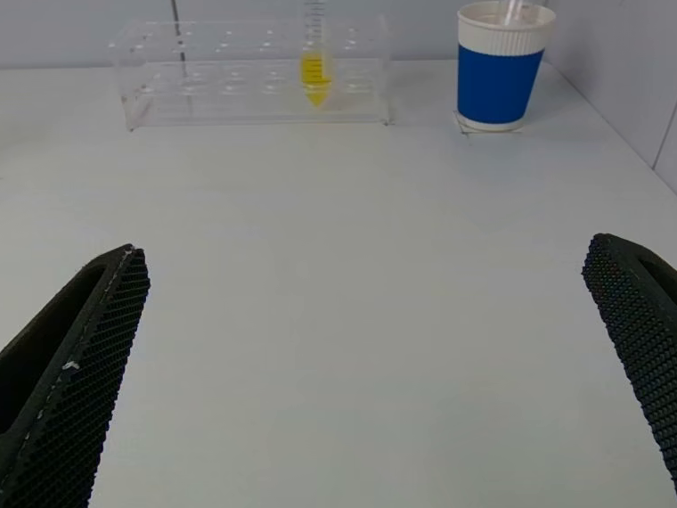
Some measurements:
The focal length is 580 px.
[request] Depth-wise, the spot at pixel (327, 176) or the spot at pixel (192, 389): which comes first?
[reply] spot at pixel (192, 389)
[request] Depth-wise, the spot at pixel (216, 407) or the spot at pixel (362, 239): which comes first?
[reply] spot at pixel (216, 407)
[request] Depth-wise, the spot at pixel (322, 364) or the spot at pixel (320, 111): which comes first?
[reply] spot at pixel (322, 364)
[request] Depth estimate for the spot at pixel (567, 440), please. (Unit: cm) A rough figure will do. Just the number.
[reply] 25
[request] How far are the spot at pixel (567, 440) and the spot at pixel (327, 176) from each other? (Unit: cm) A rough figure will do. Just the number.
[reply] 26
